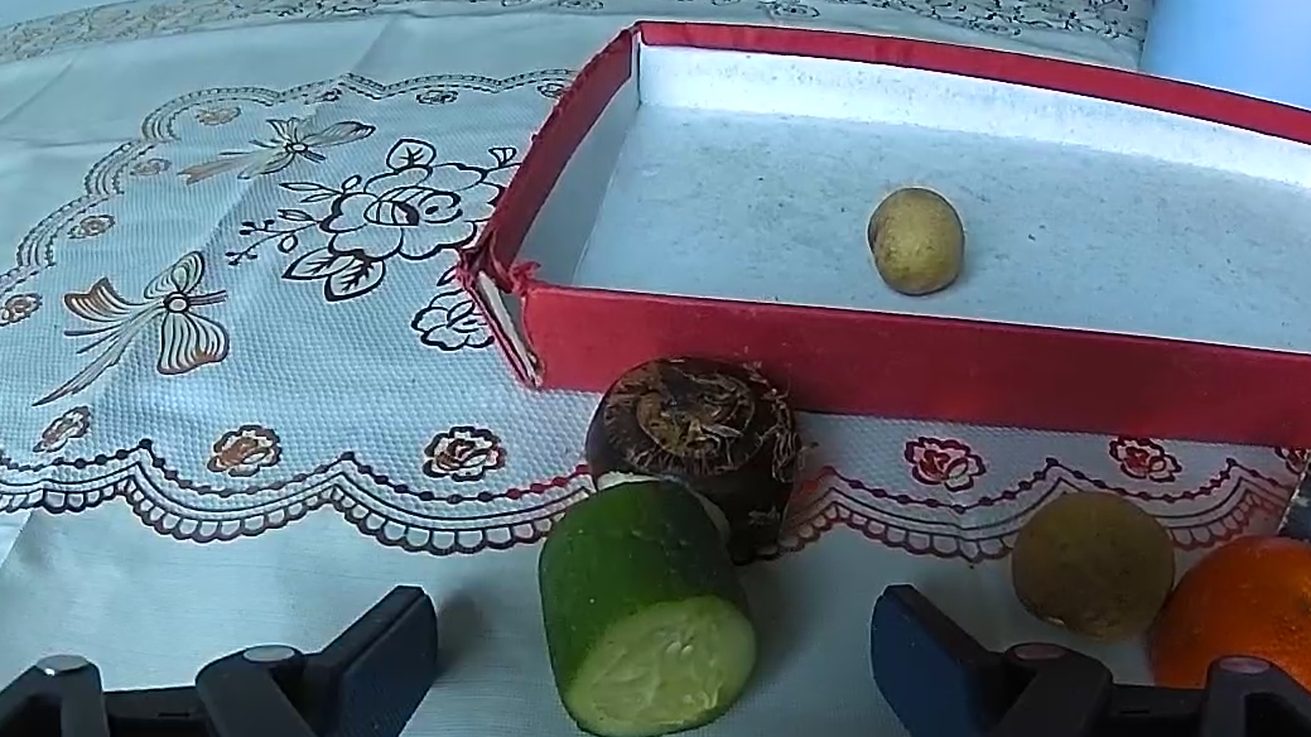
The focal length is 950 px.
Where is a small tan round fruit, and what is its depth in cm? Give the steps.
Location: (915, 240)
Endpoints: (916, 187), (916, 295)
Span in the image = 295 - 187 = 108 px
True span: about 3.0 cm
Distance = focal length * true span / span in the image = 950 * 3.0 / 108 = 26.4 cm
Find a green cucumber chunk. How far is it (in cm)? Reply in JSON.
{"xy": [646, 612], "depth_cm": 13.8}
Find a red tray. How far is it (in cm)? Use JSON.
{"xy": [1044, 385], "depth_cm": 20.1}
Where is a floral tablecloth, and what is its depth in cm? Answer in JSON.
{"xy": [160, 246], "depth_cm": 28.4}
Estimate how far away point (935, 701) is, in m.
0.111
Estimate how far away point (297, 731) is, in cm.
7.9
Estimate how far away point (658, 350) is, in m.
0.205
